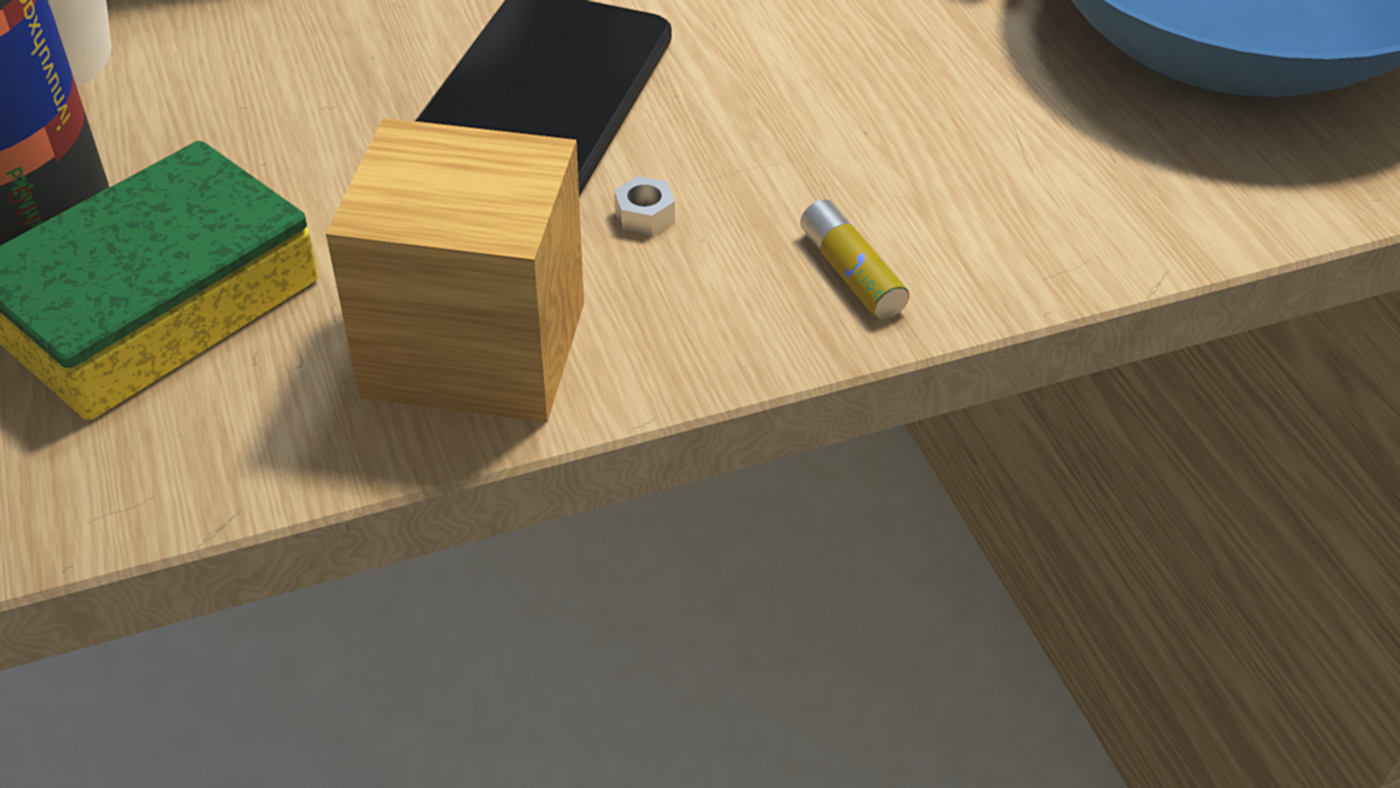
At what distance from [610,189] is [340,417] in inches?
5.45

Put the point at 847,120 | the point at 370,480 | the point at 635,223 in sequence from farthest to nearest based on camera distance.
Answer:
the point at 847,120 → the point at 635,223 → the point at 370,480

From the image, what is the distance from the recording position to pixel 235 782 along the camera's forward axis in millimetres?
1257

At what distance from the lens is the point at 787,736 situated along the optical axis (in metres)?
1.29

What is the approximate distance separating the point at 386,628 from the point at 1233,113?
0.94 meters

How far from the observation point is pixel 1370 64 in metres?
0.56

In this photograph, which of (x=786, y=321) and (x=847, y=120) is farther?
(x=847, y=120)

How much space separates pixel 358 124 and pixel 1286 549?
657 millimetres

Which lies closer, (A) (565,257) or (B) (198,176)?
(A) (565,257)

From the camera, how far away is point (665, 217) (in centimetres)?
55.1

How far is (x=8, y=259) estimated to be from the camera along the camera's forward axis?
1.623 feet

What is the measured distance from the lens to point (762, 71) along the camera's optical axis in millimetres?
621

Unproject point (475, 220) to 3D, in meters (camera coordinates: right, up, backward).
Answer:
(-0.065, 0.050, -0.452)

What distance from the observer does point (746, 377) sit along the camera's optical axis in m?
0.51

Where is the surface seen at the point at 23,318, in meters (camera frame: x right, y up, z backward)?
(-0.205, 0.023, -0.477)

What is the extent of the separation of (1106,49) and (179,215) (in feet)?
1.20

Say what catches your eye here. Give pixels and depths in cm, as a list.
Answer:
- block (460, 268): 44.9 cm
- nut (644, 206): 56.3 cm

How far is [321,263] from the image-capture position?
540 millimetres
